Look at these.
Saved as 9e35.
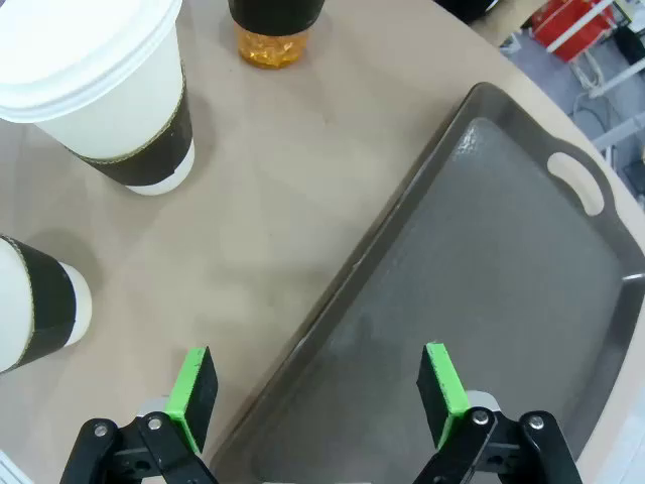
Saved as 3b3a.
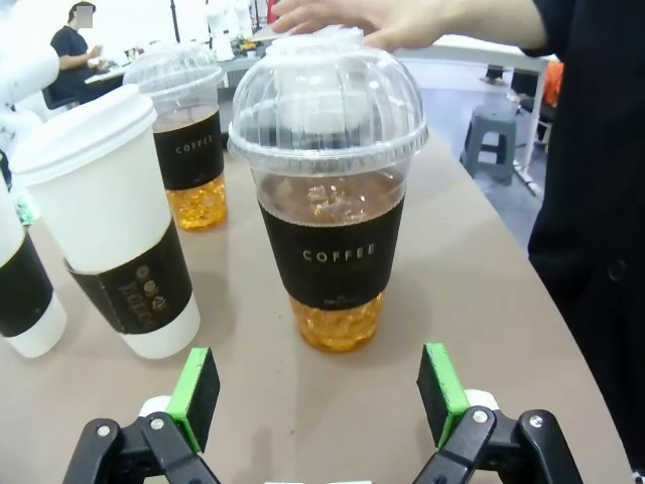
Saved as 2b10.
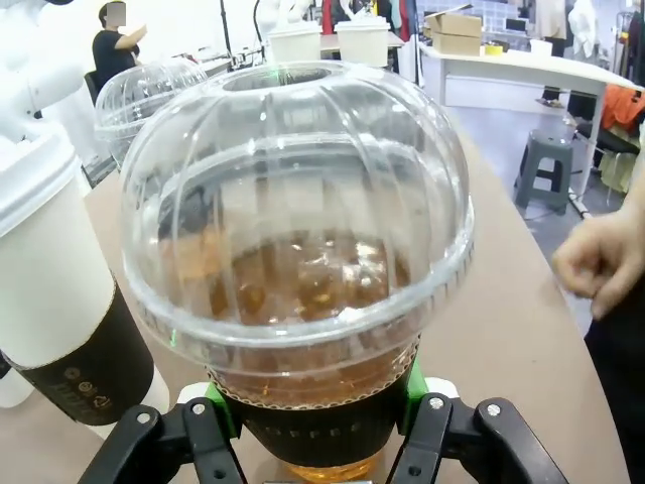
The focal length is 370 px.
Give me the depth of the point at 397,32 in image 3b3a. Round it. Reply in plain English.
26 centimetres from the camera.
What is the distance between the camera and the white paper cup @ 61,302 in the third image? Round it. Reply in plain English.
Estimated at 12 centimetres.
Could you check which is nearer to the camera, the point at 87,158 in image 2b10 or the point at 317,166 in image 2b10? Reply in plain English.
That would be the point at 317,166 in image 2b10.
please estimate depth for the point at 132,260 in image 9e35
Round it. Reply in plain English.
That's 23 centimetres.
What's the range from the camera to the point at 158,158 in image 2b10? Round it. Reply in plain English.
Roughly 8 centimetres from the viewpoint.
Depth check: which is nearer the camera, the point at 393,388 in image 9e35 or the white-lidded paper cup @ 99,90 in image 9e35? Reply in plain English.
The white-lidded paper cup @ 99,90 in image 9e35 is closer to the camera.
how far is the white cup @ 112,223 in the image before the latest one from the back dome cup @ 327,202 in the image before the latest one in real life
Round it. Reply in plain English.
I'd say 11 centimetres.
